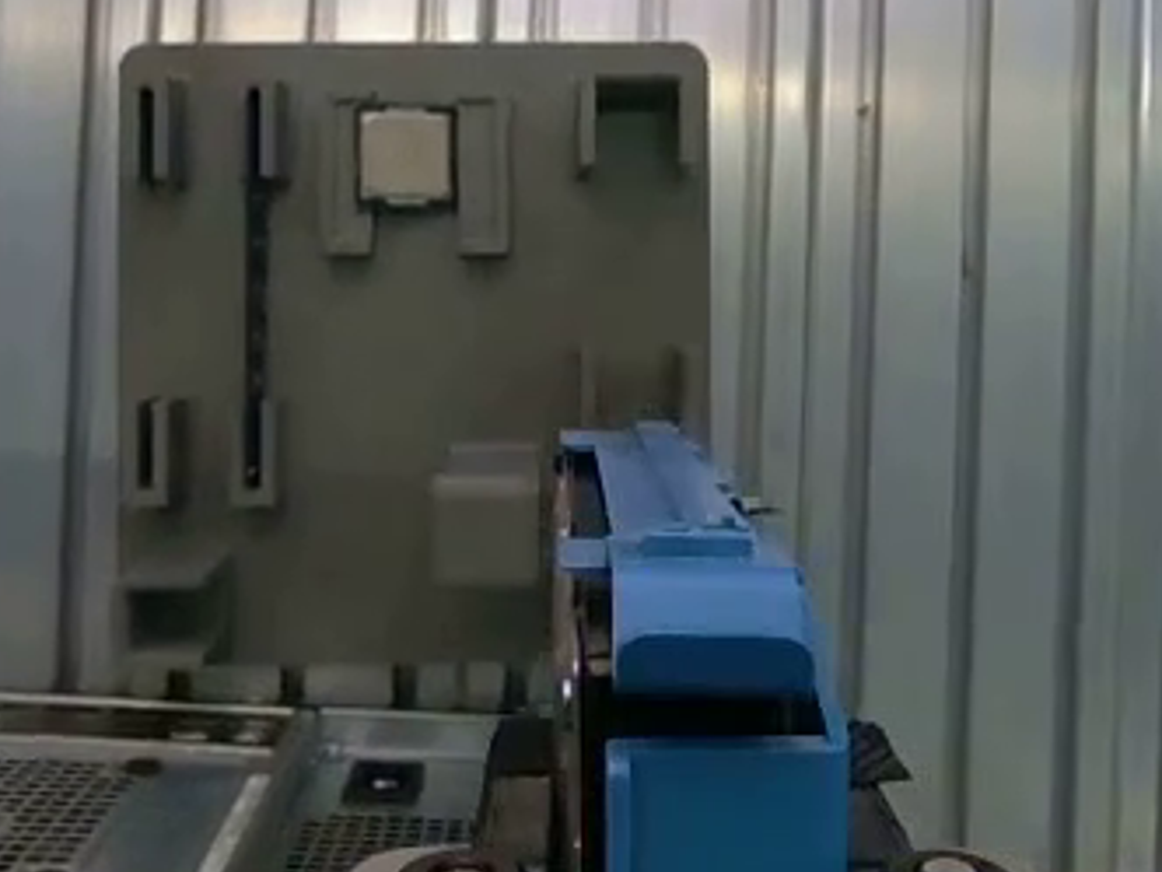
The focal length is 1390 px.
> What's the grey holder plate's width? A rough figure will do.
8 inches.
